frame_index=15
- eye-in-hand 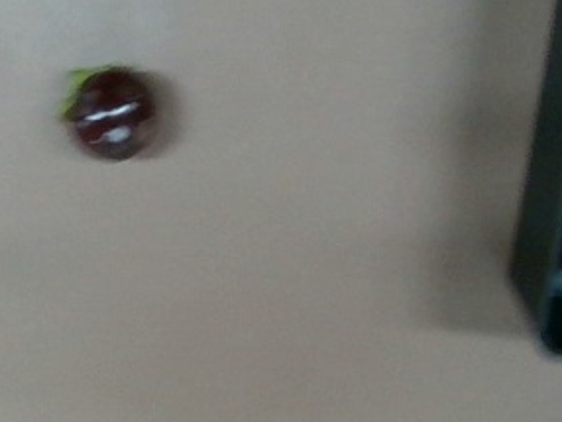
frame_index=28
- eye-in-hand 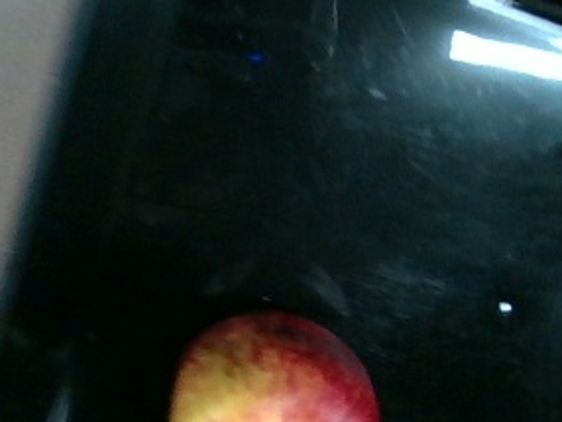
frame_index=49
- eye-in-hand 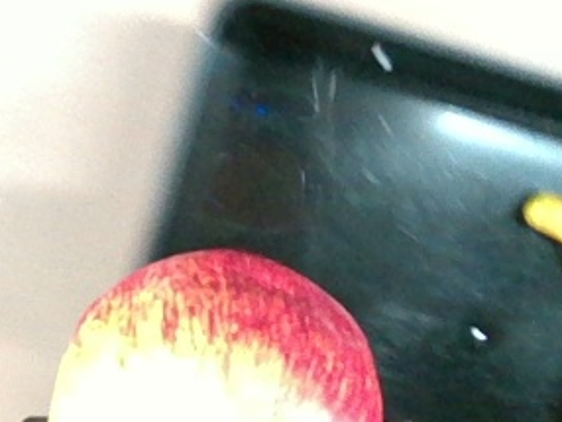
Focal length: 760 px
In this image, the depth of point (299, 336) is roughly 14 cm.
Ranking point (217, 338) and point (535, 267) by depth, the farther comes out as point (535, 267).
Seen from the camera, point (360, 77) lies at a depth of 35 cm.
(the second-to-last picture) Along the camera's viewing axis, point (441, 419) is 30 cm out.
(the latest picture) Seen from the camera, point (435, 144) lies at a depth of 36 cm.
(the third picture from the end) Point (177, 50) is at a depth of 52 cm.
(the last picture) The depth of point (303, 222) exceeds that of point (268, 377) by 23 cm.
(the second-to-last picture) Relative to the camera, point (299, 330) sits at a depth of 25 cm.
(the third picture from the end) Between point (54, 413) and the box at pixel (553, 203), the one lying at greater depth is point (54, 413).
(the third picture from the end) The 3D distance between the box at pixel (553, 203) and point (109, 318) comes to 32 cm.
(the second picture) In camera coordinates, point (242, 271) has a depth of 28 cm.
